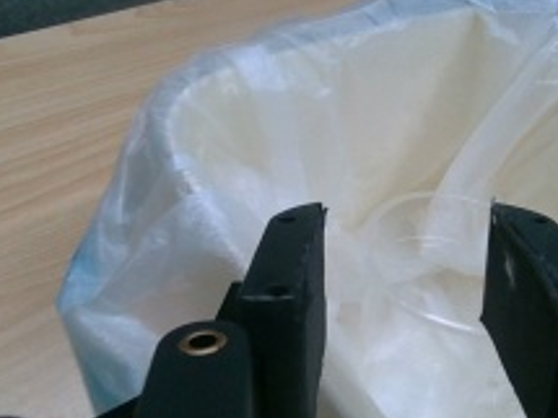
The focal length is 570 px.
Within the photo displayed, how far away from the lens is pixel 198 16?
414mm

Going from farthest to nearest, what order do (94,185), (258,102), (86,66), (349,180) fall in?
(86,66) → (94,185) → (349,180) → (258,102)

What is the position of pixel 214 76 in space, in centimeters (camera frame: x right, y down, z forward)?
(-1.8, -3.8, 16.5)

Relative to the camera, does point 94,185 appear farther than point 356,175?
Yes

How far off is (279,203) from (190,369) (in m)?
0.13

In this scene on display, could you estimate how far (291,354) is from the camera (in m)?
0.08

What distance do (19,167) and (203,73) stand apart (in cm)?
19.2

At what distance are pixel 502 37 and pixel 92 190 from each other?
0.718 feet

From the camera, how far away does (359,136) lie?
21.5 cm

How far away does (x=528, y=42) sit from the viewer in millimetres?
204

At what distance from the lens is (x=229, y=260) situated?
0.13 m

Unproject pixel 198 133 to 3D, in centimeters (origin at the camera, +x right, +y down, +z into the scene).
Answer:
(-2.1, -2.1, 15.9)

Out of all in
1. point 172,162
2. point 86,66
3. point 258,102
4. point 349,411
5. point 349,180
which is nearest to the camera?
point 349,411

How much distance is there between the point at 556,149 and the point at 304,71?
110 millimetres

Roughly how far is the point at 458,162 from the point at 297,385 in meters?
0.18

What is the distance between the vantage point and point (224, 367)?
67mm

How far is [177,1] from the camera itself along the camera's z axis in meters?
0.42

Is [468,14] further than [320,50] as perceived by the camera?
Yes

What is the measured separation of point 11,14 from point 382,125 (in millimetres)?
1369

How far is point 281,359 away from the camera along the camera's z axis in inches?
3.05

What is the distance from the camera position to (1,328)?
264mm

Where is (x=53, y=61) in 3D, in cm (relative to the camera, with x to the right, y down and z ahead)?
(-13.7, -9.1, 36.7)

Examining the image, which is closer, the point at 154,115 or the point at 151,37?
the point at 154,115
